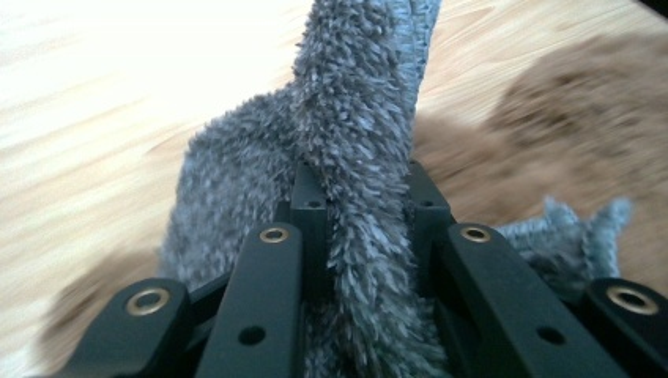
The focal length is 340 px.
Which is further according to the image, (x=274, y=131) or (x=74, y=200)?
(x=74, y=200)

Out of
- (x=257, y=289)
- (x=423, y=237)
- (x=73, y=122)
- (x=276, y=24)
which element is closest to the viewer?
(x=257, y=289)

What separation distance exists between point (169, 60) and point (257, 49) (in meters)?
0.07

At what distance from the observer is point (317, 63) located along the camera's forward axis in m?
0.10

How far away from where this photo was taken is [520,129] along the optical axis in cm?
25.4

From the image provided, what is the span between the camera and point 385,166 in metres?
0.09

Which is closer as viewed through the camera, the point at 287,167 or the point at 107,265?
the point at 287,167

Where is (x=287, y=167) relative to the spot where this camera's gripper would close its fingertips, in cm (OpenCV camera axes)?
(-2.1, -0.3, 1.2)

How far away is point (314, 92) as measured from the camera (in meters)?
0.10

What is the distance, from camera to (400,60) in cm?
9.5

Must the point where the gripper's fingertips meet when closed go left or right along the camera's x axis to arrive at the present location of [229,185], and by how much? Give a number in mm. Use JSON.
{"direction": "left", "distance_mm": 44}

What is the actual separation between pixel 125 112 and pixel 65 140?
40 mm

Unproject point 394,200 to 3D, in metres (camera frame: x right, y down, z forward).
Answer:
(0.015, 0.003, 0.086)

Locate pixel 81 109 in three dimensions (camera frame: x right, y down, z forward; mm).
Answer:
(-172, -54, 231)

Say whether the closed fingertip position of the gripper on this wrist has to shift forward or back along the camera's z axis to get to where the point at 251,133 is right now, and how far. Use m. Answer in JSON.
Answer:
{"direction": "forward", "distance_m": 0.029}

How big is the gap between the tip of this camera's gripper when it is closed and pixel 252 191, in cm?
3.6

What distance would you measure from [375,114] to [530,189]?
18.5 centimetres

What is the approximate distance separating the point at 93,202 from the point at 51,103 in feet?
0.29

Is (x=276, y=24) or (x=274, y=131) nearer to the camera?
(x=274, y=131)

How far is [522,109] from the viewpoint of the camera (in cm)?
26.4

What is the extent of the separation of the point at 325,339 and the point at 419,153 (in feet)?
0.58

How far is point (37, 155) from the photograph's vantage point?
212mm

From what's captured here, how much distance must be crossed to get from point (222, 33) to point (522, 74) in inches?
9.88

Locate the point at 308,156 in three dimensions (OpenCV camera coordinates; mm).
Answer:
(-8, -9, 98)

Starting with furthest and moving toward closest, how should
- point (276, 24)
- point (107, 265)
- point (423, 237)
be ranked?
point (276, 24) → point (107, 265) → point (423, 237)

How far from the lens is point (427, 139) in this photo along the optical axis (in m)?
0.24

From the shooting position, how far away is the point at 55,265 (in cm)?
18.2
